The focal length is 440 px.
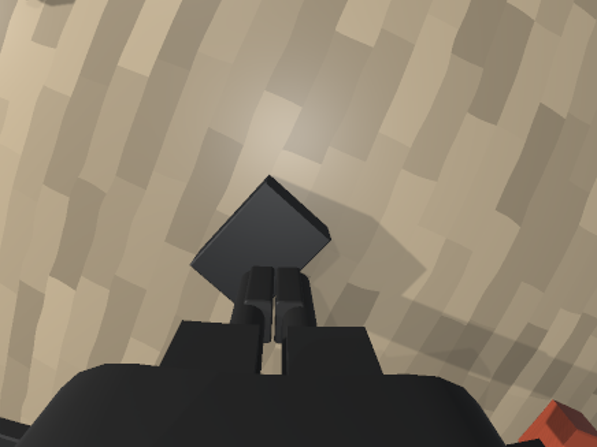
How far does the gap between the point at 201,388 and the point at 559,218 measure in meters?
0.198

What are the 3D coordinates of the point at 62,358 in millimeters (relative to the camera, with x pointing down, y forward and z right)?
(77, 208, -127)

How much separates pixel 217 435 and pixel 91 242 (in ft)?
0.564

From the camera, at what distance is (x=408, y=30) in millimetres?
170

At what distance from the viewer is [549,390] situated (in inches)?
8.51

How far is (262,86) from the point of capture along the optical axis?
17.5 cm

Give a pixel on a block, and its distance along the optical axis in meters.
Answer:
(260, 238), 0.169 meters

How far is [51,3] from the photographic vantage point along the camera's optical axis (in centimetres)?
16.3

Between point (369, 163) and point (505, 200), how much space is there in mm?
69

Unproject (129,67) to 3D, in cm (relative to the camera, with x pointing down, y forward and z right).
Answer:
(-6.8, 17.2, -7.3)

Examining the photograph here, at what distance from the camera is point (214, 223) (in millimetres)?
189

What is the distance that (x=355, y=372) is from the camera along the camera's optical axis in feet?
0.307

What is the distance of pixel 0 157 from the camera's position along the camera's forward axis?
0.181 metres

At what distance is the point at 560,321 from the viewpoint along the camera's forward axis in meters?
0.205

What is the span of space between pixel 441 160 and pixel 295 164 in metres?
0.064
